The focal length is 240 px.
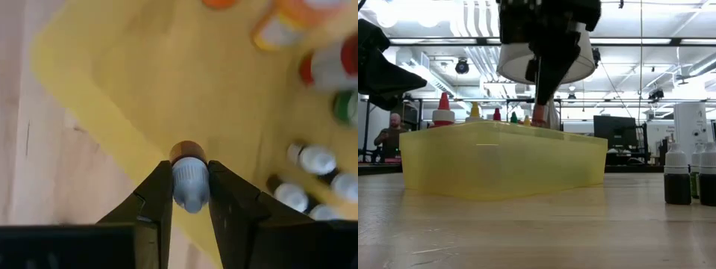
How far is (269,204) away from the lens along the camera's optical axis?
0.229 feet

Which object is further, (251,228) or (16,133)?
(16,133)

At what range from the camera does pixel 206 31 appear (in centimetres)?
20.0

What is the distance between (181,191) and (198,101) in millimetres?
124

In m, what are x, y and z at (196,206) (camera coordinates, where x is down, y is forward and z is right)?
(0.027, 0.092, 0.007)

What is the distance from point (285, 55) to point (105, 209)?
20.6 cm

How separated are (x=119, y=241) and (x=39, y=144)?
0.225 meters

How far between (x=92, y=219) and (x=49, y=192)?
5.0 centimetres

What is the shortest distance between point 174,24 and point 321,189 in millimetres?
186

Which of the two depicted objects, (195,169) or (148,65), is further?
(148,65)

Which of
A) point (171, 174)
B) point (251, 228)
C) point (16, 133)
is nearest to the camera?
point (251, 228)

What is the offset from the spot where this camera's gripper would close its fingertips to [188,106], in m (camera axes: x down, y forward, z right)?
(-0.042, 0.099, 0.001)

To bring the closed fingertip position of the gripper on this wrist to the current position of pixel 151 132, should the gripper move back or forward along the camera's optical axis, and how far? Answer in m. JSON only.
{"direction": "forward", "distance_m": 0.104}

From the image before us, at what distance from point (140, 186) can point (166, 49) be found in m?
0.153

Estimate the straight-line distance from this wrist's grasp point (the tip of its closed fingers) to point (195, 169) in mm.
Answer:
11

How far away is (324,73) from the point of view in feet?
0.527

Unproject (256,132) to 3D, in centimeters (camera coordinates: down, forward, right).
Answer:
(-0.2, 20.7, 6.5)

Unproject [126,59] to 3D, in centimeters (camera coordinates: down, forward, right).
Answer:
(-6.4, 20.7, -4.5)

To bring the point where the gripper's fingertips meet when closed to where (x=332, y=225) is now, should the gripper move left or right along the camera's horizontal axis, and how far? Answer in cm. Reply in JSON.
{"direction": "right", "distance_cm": 1.7}

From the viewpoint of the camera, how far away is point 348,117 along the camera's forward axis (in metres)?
0.180

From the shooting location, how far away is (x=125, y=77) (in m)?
0.209

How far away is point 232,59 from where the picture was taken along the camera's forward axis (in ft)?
0.659

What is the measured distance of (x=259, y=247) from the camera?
61 mm

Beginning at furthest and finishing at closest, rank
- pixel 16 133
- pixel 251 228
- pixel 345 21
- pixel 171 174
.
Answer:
1. pixel 16 133
2. pixel 345 21
3. pixel 171 174
4. pixel 251 228

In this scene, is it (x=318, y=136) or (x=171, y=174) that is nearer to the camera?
(x=171, y=174)

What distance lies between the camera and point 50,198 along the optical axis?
0.750 feet

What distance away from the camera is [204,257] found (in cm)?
22.4
